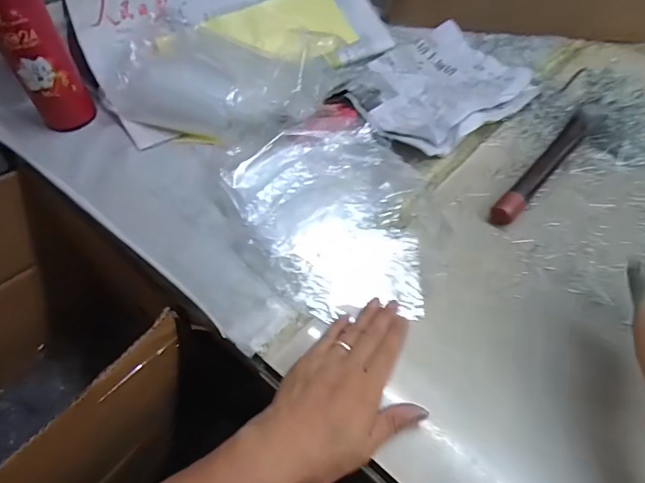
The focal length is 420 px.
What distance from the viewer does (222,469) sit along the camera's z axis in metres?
0.294

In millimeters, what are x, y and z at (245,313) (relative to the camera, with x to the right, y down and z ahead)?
(-72, 67, 393)

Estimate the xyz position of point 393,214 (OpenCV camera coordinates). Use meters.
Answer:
(0.079, -0.031, 0.468)

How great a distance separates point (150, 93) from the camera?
1.739 feet

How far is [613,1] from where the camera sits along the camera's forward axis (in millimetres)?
679

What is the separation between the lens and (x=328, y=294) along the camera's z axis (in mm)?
401

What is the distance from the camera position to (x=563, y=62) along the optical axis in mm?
684

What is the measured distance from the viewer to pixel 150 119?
531 mm

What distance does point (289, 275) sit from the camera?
41.4 centimetres

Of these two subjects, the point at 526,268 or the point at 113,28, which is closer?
the point at 526,268

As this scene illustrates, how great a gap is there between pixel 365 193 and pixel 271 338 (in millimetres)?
200

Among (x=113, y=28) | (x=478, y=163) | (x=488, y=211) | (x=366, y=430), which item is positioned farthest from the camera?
(x=113, y=28)

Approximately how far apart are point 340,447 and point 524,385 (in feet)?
0.592

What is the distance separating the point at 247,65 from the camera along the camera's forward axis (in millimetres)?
541

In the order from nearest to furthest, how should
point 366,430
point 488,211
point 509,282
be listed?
point 366,430 → point 509,282 → point 488,211

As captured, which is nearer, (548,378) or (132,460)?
(548,378)

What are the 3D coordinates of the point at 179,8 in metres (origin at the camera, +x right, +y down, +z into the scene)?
(-0.218, -0.356, 0.640)

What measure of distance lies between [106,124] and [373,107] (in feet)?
1.174

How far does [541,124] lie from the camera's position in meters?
0.580

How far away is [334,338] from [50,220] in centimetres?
50.2

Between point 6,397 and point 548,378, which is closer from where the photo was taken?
point 548,378

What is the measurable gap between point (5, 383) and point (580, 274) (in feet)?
2.762

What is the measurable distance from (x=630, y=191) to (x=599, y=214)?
6.4cm
